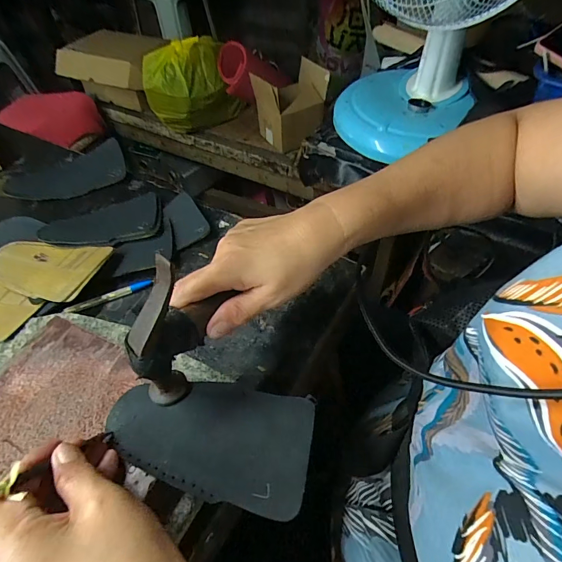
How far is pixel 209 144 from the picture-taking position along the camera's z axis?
1.133 metres

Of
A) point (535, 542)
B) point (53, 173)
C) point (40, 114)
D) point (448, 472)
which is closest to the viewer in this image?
point (535, 542)

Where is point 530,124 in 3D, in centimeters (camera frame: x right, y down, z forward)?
(19.9, -12.4, 30.5)

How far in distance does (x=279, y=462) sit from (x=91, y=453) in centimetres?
13.0

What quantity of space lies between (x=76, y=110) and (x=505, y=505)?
4.777ft

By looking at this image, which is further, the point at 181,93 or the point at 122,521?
the point at 181,93

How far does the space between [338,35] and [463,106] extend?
1.491 meters

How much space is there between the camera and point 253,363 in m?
0.346

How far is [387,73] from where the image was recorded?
0.766 metres

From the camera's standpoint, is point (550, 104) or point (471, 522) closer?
point (471, 522)

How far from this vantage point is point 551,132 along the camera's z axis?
0.287 meters

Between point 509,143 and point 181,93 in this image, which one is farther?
point 181,93

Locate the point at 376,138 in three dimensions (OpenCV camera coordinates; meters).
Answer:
(0.165, -0.247, 0.660)

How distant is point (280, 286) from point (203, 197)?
3.836 feet

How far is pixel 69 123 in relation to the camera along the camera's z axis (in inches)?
48.29

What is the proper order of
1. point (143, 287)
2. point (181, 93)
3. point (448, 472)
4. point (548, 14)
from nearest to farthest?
point (448, 472) < point (143, 287) < point (548, 14) < point (181, 93)

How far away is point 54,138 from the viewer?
4.072 feet

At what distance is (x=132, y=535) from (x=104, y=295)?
275 mm

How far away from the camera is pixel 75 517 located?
18.9cm

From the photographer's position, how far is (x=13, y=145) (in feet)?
1.950

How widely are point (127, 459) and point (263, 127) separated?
3.166 ft

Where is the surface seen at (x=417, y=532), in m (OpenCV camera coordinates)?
(0.087, 0.160, 0.234)

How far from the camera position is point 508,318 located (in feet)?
0.734
